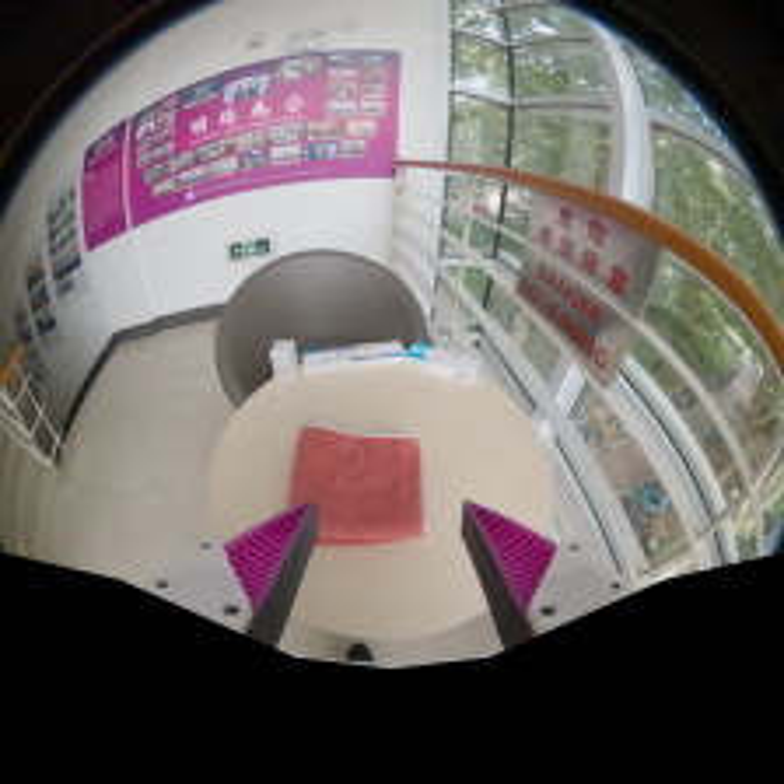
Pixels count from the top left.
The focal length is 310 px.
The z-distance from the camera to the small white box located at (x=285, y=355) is 592mm.
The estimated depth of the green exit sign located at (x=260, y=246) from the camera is 2011mm.
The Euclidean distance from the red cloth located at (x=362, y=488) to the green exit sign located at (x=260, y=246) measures 2242mm.
